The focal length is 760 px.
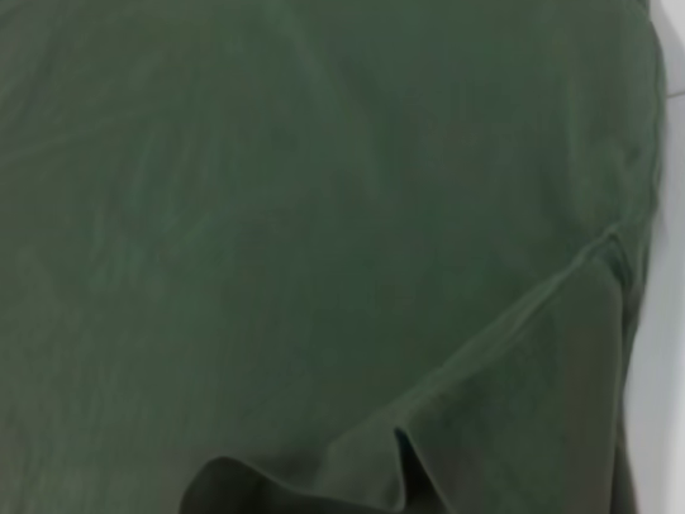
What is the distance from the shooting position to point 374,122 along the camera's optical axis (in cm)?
36.5

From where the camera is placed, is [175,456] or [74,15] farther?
[74,15]

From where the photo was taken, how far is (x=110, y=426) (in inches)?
12.62

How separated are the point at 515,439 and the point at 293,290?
0.121 m

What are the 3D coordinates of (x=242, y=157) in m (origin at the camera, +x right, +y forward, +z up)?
(-0.051, 0.393, 0.051)

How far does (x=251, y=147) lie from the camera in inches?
15.55

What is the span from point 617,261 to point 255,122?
21.3 centimetres

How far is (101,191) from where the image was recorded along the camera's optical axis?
0.428 m

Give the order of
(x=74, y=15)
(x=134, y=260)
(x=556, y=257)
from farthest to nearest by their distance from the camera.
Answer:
(x=74, y=15) > (x=134, y=260) > (x=556, y=257)

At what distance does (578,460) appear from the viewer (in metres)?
0.231

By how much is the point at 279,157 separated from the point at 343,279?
9.4cm

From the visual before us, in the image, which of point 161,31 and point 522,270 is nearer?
point 522,270

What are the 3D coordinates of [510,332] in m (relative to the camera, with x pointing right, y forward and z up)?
(0.056, 0.255, -0.025)

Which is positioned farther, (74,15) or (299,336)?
(74,15)

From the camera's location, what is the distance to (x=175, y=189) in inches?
15.80

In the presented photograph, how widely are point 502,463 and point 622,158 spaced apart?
0.126 meters

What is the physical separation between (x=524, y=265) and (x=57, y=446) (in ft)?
0.684

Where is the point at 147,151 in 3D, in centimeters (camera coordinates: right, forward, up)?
(-11.0, 43.4, 6.0)

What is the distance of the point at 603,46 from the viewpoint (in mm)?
330

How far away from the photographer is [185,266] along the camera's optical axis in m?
0.361

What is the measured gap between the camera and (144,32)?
1.707 feet

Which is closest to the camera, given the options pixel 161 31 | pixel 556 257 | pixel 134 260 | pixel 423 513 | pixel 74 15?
pixel 423 513

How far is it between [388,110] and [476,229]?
9.4cm
